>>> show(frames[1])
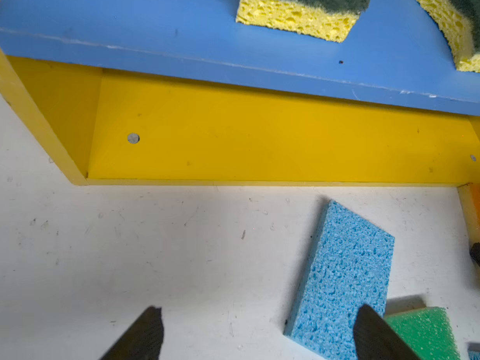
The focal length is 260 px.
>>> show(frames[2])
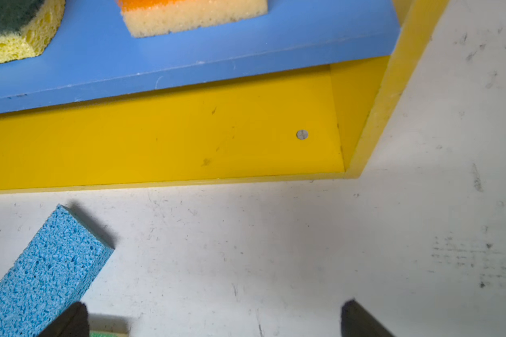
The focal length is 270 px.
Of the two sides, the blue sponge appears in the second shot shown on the left.
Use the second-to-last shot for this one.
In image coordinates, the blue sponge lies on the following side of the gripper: right.
